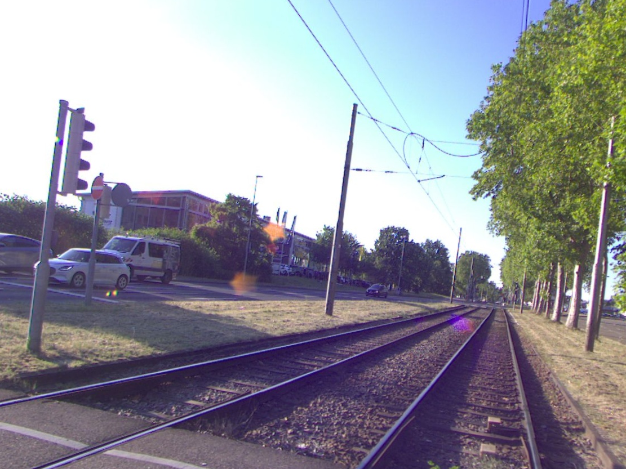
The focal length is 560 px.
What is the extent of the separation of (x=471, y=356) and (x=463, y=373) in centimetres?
370

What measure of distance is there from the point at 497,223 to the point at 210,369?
237ft

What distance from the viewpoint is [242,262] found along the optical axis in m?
55.0

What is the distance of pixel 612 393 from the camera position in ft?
33.8

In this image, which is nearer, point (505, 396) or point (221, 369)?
point (221, 369)

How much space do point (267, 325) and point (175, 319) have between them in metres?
2.75

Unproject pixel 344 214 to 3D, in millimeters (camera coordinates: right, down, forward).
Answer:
(1275, -714, 22070)

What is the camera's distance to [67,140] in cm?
796

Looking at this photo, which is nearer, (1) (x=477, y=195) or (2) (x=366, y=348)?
(2) (x=366, y=348)

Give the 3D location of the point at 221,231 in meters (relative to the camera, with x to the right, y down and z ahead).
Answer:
(-8.97, -0.16, 55.82)

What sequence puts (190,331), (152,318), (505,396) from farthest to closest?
(152,318) > (190,331) > (505,396)

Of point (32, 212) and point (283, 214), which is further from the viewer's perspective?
point (283, 214)

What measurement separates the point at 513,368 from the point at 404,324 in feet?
39.3

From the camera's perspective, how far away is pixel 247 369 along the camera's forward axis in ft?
31.9

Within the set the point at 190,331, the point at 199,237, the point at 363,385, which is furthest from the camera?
the point at 199,237

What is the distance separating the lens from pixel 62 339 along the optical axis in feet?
29.4

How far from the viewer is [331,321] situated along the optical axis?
789 inches

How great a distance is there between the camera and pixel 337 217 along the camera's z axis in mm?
21952

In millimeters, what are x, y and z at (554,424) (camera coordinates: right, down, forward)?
(3541, 2677, 7768)

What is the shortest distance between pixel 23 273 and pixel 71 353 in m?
18.3

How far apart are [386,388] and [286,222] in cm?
6203

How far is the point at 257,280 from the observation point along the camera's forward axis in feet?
193

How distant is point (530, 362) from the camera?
15.7m
